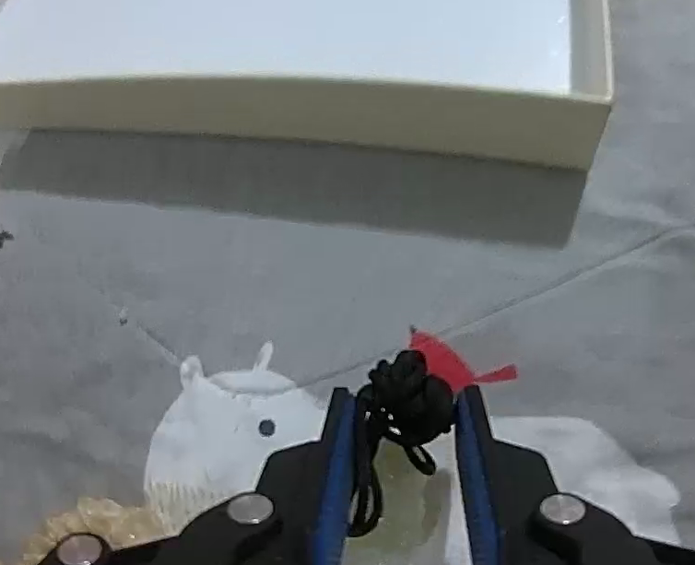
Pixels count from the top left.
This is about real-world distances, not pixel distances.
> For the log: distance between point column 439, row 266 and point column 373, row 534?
77 millimetres
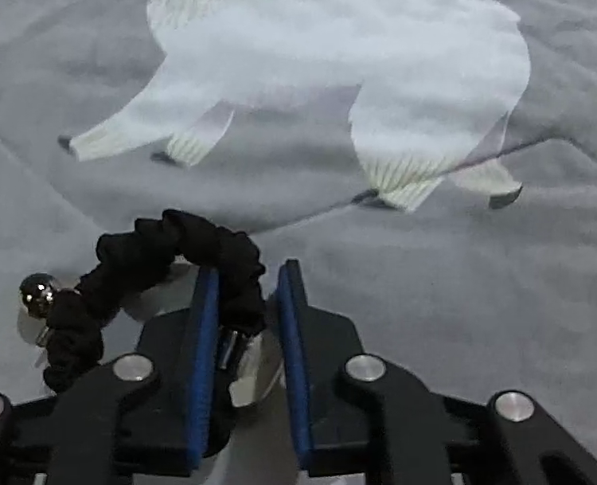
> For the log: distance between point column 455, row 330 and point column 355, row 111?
75 millimetres
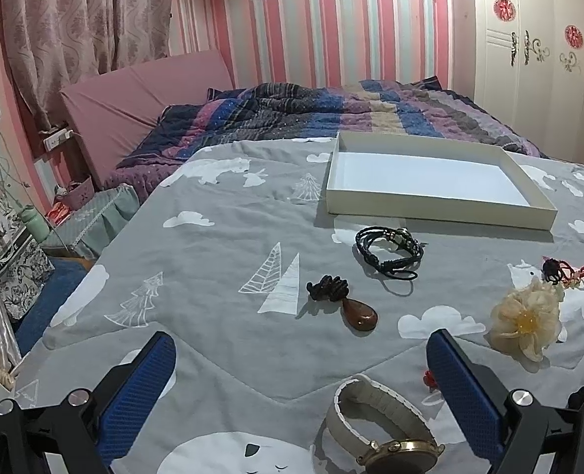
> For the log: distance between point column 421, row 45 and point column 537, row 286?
2951 millimetres
